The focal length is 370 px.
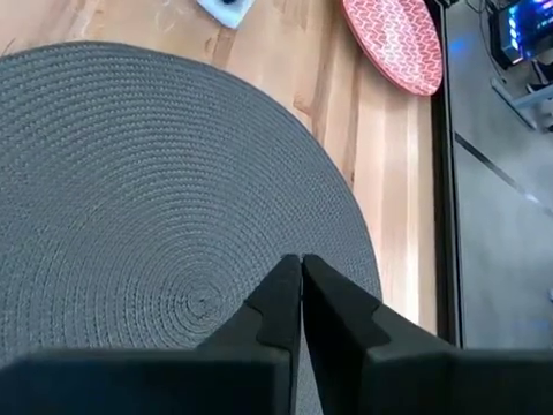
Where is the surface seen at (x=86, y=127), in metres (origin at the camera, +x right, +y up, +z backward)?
(-0.114, 0.048, -0.221)

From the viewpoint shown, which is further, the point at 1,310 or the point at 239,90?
the point at 239,90

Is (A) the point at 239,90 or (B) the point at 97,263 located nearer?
(B) the point at 97,263

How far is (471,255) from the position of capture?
166.5 cm

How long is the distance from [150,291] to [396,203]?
0.267m

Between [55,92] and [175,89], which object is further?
[175,89]

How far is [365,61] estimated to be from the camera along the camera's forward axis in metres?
0.418

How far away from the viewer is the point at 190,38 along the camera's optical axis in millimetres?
285

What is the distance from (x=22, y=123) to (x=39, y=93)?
21mm

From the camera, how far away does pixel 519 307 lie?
1.799 m

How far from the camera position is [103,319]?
0.664 ft

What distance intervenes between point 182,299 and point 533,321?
215.6 cm

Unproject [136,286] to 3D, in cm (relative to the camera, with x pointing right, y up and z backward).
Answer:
(-8.3, -4.6, -21.7)

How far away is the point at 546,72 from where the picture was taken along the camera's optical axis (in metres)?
2.355

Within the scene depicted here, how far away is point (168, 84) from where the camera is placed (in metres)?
0.260

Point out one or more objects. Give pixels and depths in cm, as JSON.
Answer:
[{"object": "mat", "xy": [74, 196], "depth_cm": 20.8}]

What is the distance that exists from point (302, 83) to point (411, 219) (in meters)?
0.182

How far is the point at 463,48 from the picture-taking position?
6.913ft
